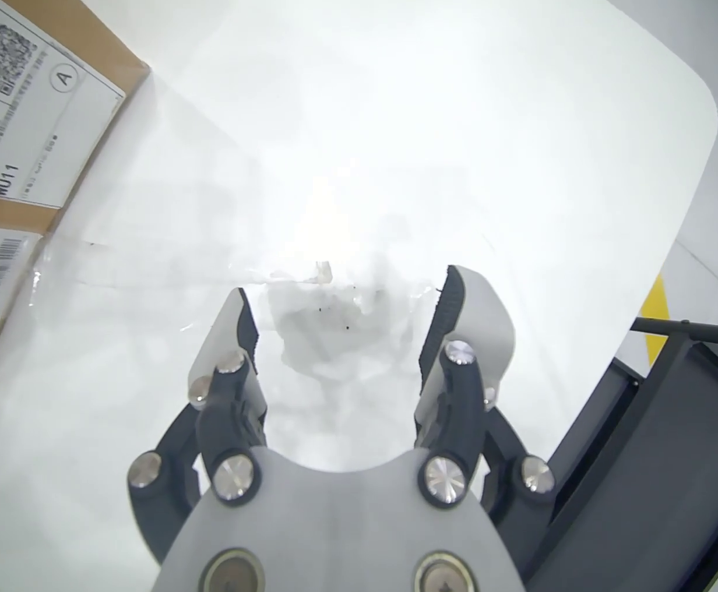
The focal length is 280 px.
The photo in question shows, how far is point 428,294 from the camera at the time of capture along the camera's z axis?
0.15 metres

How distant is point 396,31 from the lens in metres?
0.14

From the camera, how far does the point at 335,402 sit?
0.514 ft

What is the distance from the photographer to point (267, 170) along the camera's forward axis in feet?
0.46

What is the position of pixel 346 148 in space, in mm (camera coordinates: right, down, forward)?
(-7, -78, 141)

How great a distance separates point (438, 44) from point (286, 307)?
16.4 centimetres

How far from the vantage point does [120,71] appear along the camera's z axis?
0.12 meters

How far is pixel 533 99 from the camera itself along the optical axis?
0.14m

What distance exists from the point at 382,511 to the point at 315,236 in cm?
12.2

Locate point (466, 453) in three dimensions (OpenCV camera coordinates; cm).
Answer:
(2.4, 3.6, 6.3)

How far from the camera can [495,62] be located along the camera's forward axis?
0.14 m

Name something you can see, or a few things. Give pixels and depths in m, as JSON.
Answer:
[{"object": "white bench", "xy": [453, 135], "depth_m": 0.142}]

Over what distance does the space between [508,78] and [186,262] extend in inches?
7.98

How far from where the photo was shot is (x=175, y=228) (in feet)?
0.47

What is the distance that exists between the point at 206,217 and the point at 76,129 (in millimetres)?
74

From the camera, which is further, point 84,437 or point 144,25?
point 84,437
